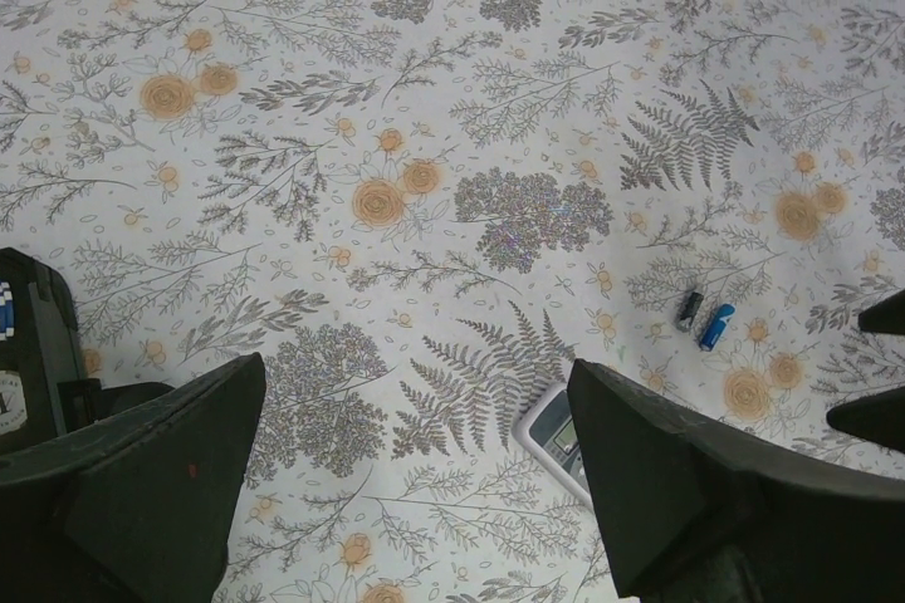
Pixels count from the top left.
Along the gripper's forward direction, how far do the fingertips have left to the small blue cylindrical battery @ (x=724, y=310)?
19.2 centimetres
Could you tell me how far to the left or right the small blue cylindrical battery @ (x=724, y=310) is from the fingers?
right: 24.0 centimetres
